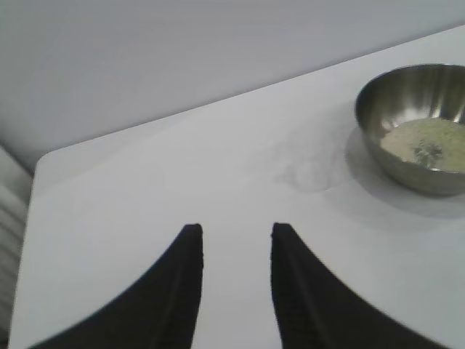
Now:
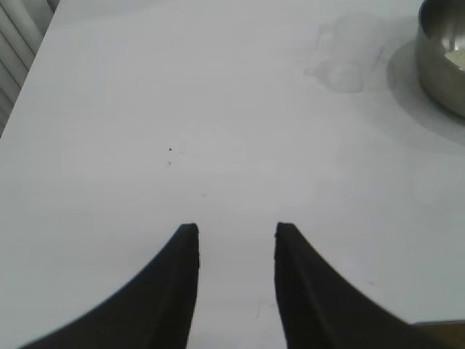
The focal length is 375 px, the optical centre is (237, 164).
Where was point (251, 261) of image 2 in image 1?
out of view
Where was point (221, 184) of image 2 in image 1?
[228, 322]
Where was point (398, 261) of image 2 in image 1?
out of view
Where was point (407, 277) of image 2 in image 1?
out of view
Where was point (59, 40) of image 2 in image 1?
[43, 210]
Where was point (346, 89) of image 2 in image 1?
[315, 188]
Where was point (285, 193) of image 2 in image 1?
hidden
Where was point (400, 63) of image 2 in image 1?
[355, 149]
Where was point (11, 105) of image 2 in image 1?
[8, 280]
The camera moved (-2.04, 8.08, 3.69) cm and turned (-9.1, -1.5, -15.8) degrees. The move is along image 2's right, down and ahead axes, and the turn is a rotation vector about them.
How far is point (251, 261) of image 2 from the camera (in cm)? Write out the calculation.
Same point in image 1: out of view, so can't triangulate
Estimated depth ≈ 36.5 cm
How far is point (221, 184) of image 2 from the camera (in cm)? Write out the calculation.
Same point in image 1: (228, 322)
Lens distortion: small
With the camera's turn undone = (228, 322) rotated by (9.1, 1.5, 15.8) degrees = (205, 250)
Shift in y = 250 − 184 = 66 px
Pixels from centre = 250 − 164 = 86 px
Depth = (focal length × move down − pixels from centre × move ahead) / shift = (375 × 8.08 − 86 × 3.69) / 66 = (3030 − 317.34) / 66 = 2712.66 / 66 = 41.1 cm
